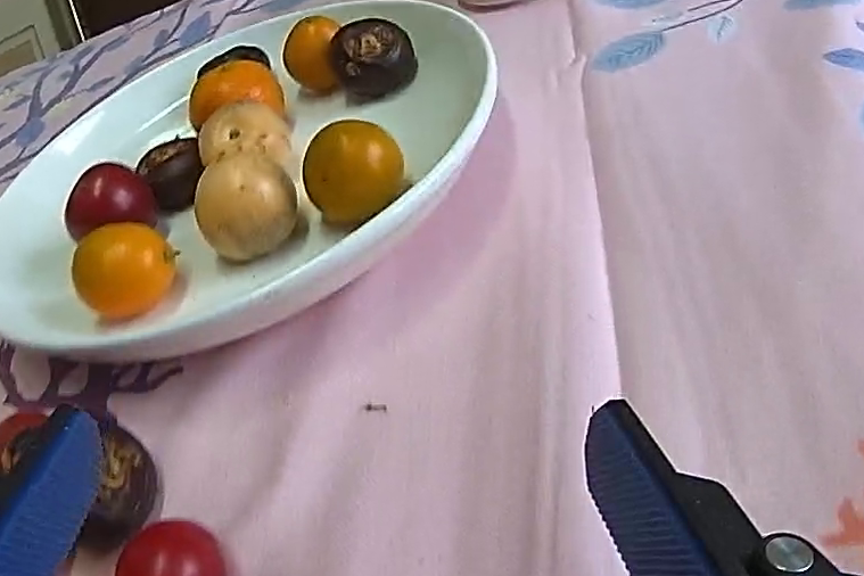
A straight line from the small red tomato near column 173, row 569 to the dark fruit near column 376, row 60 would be 245 millimetres long.
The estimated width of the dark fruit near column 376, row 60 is 40 millimetres.
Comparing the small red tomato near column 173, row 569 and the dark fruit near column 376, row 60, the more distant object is the dark fruit.
